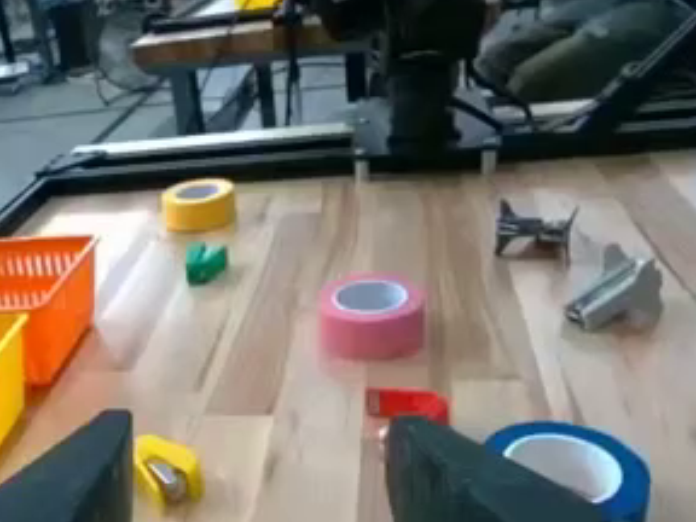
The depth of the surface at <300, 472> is 0.358 m.
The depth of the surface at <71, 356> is 0.469 m.
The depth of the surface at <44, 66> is 5.507 m.
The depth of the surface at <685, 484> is 0.347 m.
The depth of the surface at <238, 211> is 0.683 m.
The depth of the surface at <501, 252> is 0.568 m.
